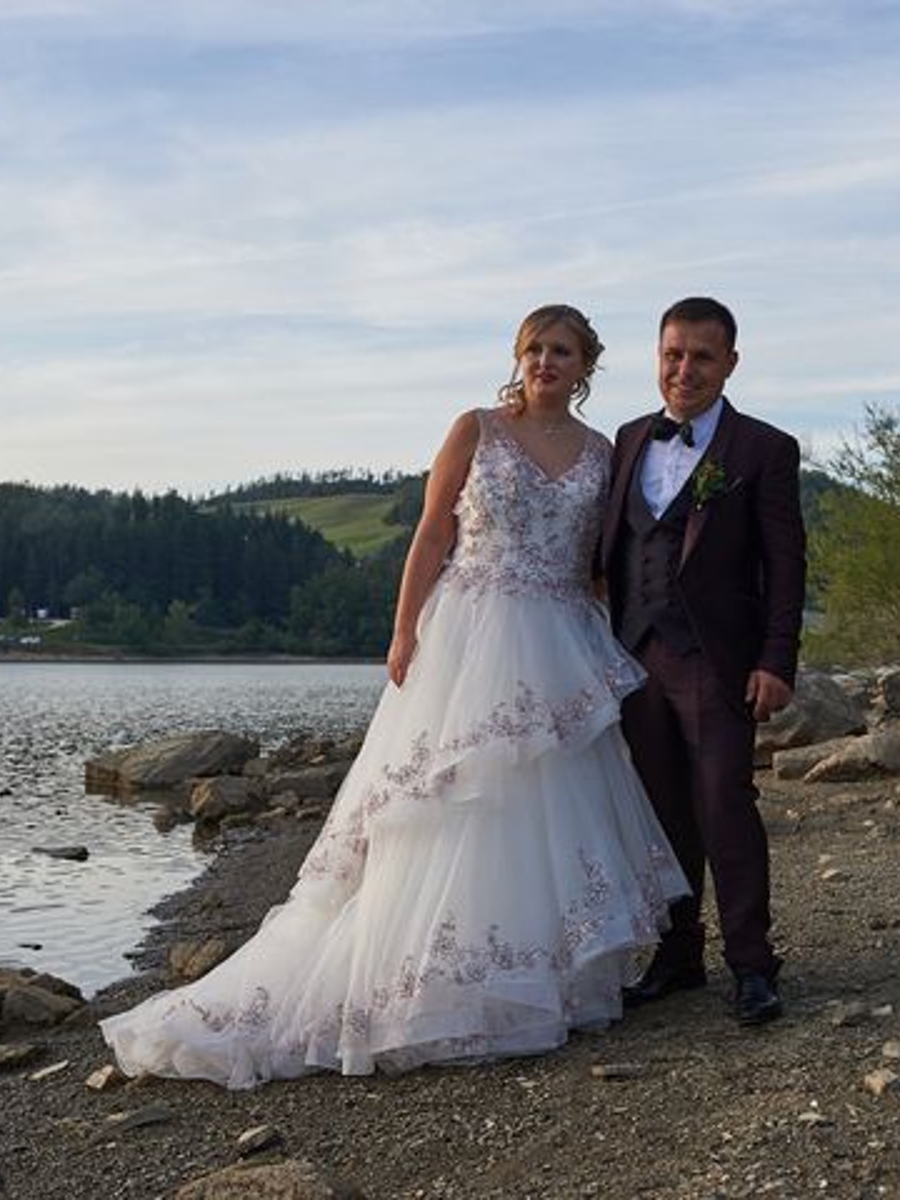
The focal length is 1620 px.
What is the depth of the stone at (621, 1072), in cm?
641.0
